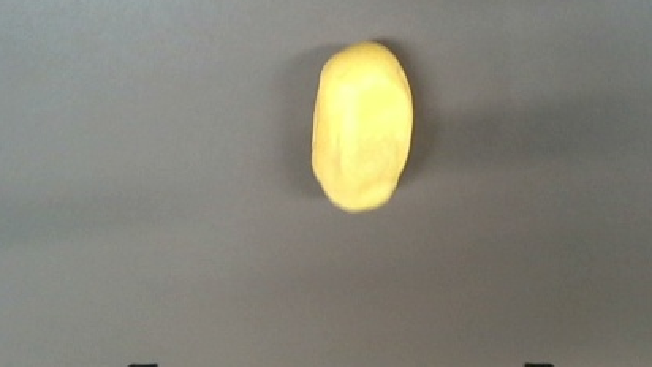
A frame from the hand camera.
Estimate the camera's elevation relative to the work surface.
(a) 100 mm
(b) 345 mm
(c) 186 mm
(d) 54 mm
b
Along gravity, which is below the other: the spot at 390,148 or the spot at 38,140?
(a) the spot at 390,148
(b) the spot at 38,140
b
